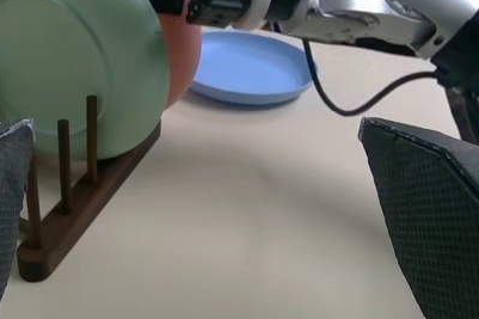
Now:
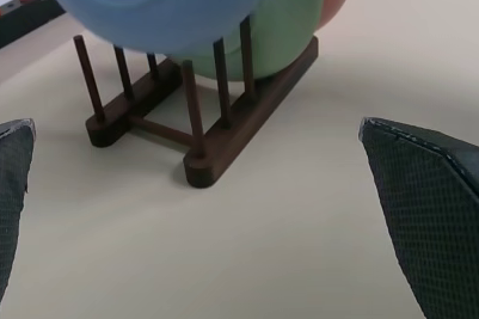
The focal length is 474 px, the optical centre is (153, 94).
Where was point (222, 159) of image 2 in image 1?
[60, 249]
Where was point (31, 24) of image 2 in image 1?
out of view
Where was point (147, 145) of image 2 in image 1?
out of view
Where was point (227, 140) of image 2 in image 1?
[66, 227]
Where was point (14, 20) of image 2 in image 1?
out of view
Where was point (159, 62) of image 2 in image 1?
out of view
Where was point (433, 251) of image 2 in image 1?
on the gripper
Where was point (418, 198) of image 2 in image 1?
on the gripper
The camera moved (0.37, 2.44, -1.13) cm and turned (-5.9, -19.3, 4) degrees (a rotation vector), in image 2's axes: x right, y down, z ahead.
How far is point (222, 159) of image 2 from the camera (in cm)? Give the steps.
Same point in image 1: (60, 249)
Lens distortion: small
Without the rotation = (60, 249) rotated by (5.9, 19.3, -4) degrees = (231, 196)
Shift in y = 196 − 159 = 37 px
Pixels from centre = 196 − 94 = 102 px
Depth = (focal length × move down − pixels from centre × move ahead) / shift = (474 × 2.44 − 102 × (-1.13)) / 37 = (1156.56 − (-115.26)) / 37 = 1271.82 / 37 = 34.4 cm
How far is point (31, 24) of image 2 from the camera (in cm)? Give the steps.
Same point in image 1: out of view, so can't triangulate
Depth by eye ≈ 64.3 cm
